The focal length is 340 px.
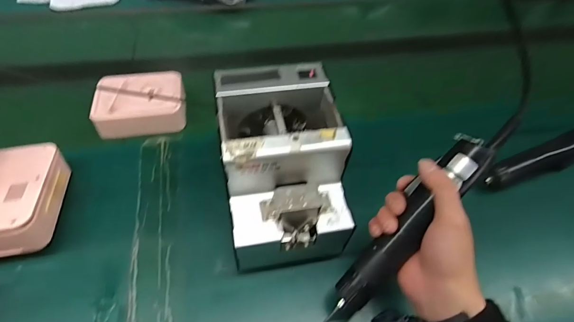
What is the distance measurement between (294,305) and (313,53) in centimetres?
53.6

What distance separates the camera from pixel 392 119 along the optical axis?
647 millimetres

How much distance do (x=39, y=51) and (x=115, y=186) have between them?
1.604ft

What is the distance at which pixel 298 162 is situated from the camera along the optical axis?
327mm

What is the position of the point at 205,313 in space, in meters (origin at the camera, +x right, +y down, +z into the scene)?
(-0.087, 0.164, 0.359)

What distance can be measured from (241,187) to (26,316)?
0.257m

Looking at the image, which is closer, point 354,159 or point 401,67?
point 401,67

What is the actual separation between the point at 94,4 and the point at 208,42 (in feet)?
0.815

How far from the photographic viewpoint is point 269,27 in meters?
0.795

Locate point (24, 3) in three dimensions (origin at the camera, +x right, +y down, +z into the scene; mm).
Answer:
(-565, -340, 721)

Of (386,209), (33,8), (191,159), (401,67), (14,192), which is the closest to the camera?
(386,209)

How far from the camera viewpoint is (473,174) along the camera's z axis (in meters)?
0.306

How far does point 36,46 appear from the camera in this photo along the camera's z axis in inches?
28.08

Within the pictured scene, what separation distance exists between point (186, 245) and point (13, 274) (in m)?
0.185

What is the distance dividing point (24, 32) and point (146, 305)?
0.679 metres

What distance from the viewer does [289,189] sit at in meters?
0.329

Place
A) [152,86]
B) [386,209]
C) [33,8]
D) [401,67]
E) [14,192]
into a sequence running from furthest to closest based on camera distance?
1. [33,8]
2. [401,67]
3. [152,86]
4. [14,192]
5. [386,209]

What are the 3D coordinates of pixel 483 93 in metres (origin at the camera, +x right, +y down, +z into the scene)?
(0.283, -0.098, 0.482)

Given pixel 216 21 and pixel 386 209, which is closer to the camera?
pixel 386 209

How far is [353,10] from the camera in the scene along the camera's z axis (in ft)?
2.793

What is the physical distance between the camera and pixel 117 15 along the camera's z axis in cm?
73.0

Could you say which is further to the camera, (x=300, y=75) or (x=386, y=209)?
(x=300, y=75)

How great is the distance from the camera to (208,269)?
1.263 ft
